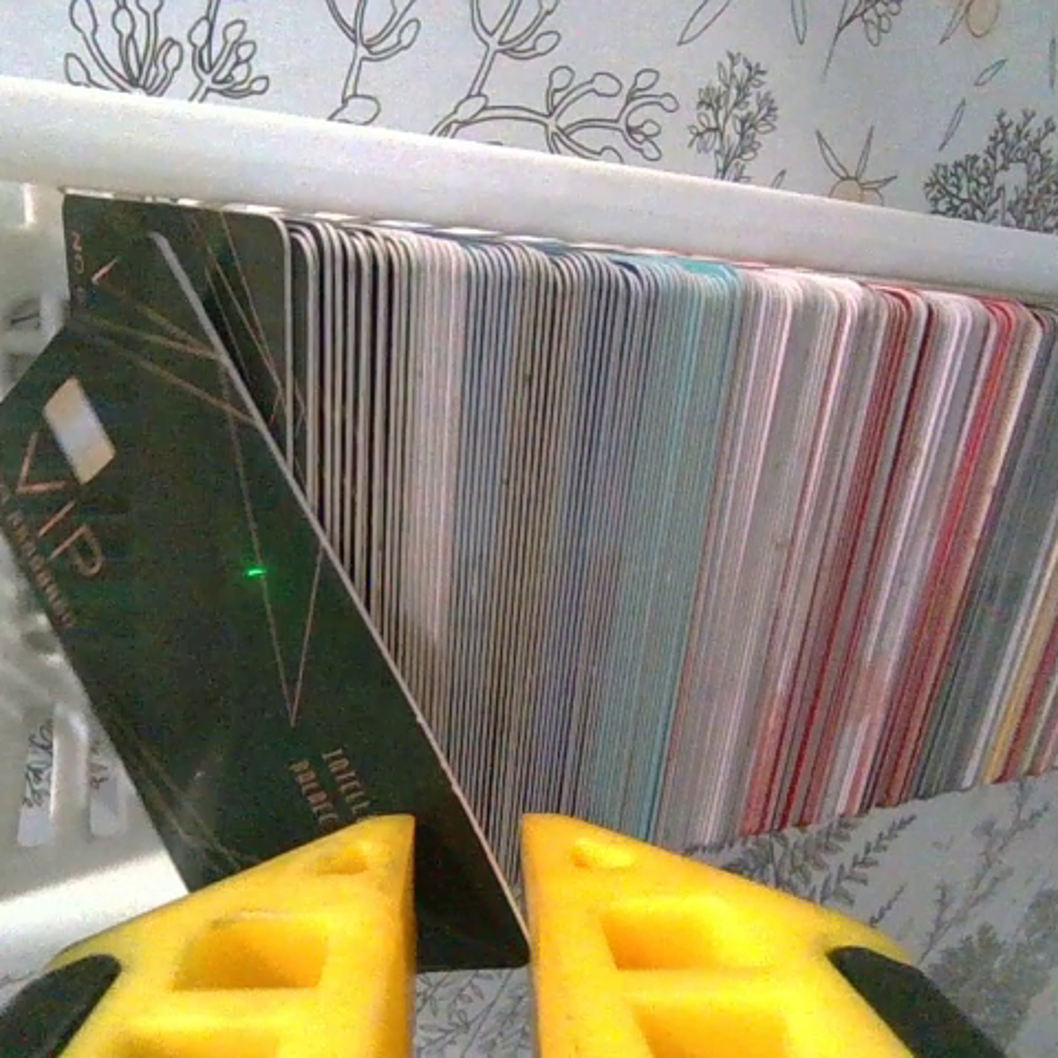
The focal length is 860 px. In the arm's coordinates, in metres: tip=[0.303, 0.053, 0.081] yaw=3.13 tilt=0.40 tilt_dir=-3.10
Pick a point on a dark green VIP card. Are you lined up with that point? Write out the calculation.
Dark green VIP card: at (188, 596)
Going straight down, the gripper lands at: (469, 856)
Error right in the image ~ -0.024 m
Error up in the image ~ 0.031 m
Image right, in the arm's axes = (cos(yaw), sin(yaw)) = (cos(3.13), sin(3.13)) = (-1.000, 0.012)
Image up, in the arm's axes = (-sin(yaw), cos(yaw)) = (-0.012, -1.000)
Move = error right * image right + error up * image up = -0.024 * (-1.000, 0.012) + 0.031 * (-0.012, -1.000) = (0.024, -0.031) m
New position = tip + move = (0.303, 0.053) + (0.024, -0.031) = (0.327, 0.022) m
Length of the move = sqrt(0.024**2 + (-0.031)**2) = 0.039 m
Lined up (within 0.02 m)? 0.039 >= 0.02, so no
